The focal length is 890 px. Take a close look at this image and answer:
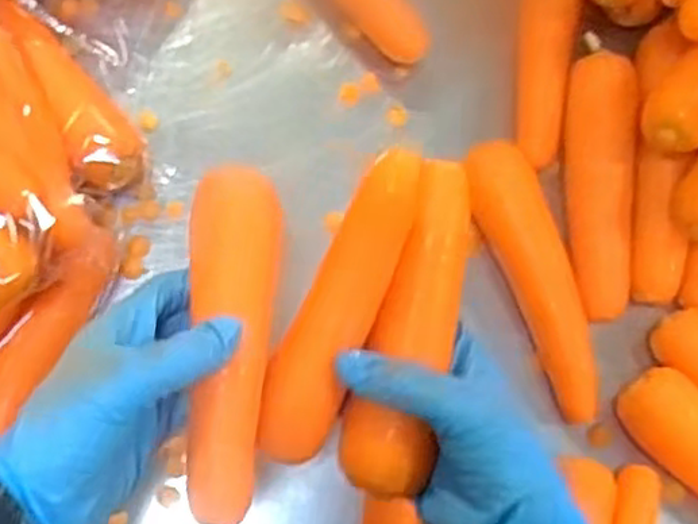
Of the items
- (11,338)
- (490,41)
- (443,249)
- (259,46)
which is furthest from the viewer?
(490,41)

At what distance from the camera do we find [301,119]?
23.55 inches

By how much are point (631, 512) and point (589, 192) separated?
192 mm

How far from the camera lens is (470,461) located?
1.308 ft

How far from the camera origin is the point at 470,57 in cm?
70.8

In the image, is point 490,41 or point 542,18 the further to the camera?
point 490,41

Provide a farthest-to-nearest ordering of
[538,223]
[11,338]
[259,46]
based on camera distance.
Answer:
[259,46] → [538,223] → [11,338]

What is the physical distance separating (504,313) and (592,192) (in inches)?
3.67

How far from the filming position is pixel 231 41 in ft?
2.014

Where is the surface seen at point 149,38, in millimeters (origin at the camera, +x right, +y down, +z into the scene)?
(-134, -150, 591)

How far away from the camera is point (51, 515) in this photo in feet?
1.118

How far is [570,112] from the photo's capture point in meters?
0.580

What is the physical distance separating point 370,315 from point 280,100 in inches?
8.90

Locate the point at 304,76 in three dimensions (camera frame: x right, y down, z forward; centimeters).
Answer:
(-3.0, -12.4, 59.9)

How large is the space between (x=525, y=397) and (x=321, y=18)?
0.286 metres

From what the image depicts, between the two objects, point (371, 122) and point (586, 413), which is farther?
point (371, 122)

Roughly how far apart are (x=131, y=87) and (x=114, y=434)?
287mm

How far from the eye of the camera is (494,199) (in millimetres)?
556

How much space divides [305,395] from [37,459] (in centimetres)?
13.2

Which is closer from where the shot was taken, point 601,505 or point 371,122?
point 601,505

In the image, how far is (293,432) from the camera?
42.8 cm

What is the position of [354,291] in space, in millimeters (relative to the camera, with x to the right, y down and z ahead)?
(2, 14, 419)

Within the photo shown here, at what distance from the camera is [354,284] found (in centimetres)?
41.9
